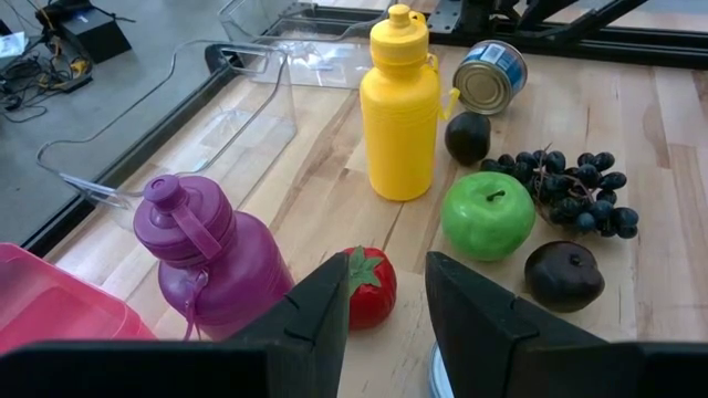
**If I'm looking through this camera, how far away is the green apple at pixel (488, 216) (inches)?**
roughly 11.7 in

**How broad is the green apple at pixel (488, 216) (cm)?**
roughly 7.9 cm

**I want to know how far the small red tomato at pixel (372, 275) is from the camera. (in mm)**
roughly 279 mm

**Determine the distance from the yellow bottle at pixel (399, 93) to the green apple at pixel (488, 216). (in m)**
roughly 0.127 m

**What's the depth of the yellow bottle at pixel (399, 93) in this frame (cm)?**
roughly 30.2 cm

